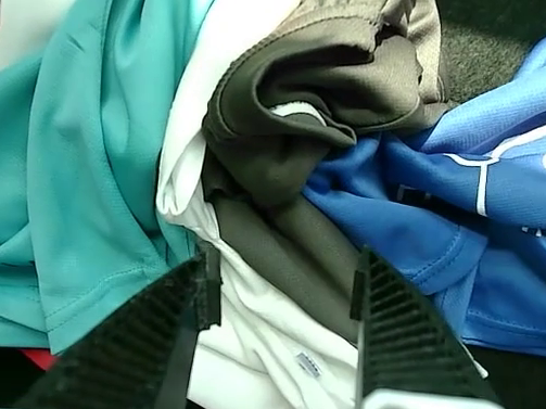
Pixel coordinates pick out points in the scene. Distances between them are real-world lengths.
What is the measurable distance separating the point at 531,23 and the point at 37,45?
252 millimetres

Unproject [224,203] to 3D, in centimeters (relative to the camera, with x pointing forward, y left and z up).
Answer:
(25.2, 2.5, 0.1)

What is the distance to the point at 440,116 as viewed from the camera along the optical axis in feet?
0.787

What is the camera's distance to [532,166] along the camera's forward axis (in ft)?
0.753

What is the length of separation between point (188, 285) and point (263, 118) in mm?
97

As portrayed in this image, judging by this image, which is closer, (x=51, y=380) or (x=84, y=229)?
(x=51, y=380)

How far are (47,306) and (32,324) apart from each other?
25 millimetres

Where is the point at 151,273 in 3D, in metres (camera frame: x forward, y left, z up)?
(0.267, 0.066, -0.038)

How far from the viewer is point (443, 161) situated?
237mm

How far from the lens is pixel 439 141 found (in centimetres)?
23.9

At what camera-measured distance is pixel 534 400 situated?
0.263 metres

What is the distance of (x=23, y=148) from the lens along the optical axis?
10.84 inches

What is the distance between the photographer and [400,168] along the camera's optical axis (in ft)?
0.797

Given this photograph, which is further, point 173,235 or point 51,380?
point 173,235

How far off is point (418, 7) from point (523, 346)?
177mm

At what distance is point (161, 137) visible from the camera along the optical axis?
23.8 cm

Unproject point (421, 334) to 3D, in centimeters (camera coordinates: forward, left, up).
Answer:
(10.3, -3.1, -2.7)

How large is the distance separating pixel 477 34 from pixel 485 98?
0.030m

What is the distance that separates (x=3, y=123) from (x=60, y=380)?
23.1 cm

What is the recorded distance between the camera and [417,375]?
0.296 ft
